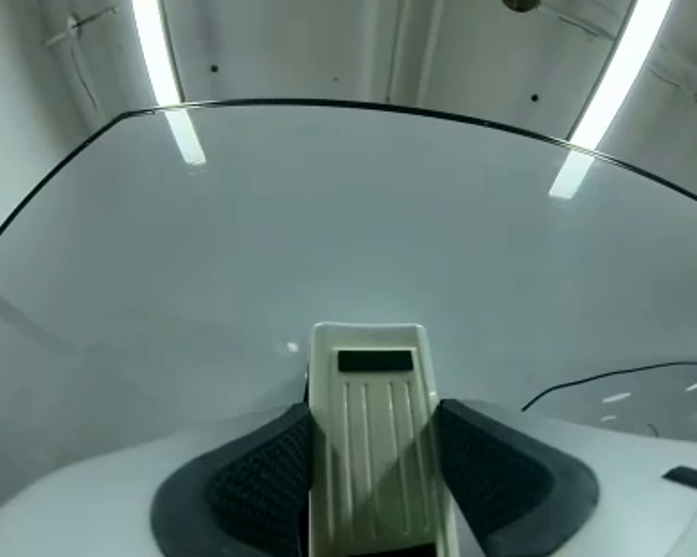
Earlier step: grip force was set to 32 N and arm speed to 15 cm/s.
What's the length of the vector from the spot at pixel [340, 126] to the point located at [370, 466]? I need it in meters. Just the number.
0.370
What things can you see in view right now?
Gripper fingers, a pale ribbed object, ceiling lights, a glossy surface
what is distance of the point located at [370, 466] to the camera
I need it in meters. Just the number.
0.085
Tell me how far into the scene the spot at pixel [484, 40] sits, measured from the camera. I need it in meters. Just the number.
1.387
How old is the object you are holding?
I can't tell its age from the photo.
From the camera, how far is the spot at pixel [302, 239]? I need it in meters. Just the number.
0.215
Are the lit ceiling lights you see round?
No, they're long and straight.
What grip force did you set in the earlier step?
32 N
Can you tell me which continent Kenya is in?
Kenya is in Africa.
